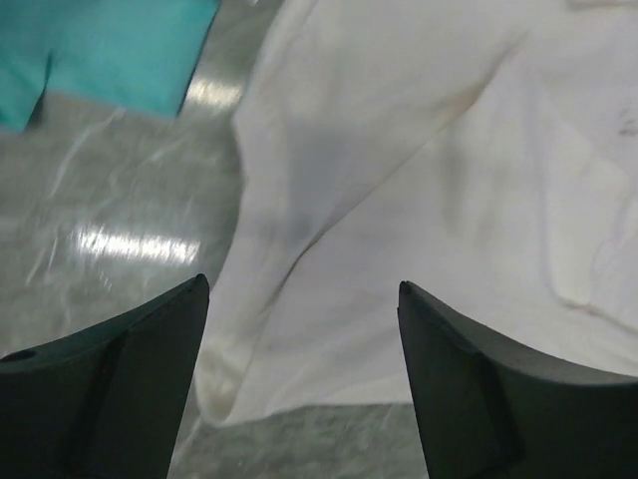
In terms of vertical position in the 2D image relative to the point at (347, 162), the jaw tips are further down.
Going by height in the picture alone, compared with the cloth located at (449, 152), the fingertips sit lower.
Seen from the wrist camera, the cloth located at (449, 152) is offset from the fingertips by 9.0 cm right.
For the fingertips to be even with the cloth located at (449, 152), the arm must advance 12.7 cm.
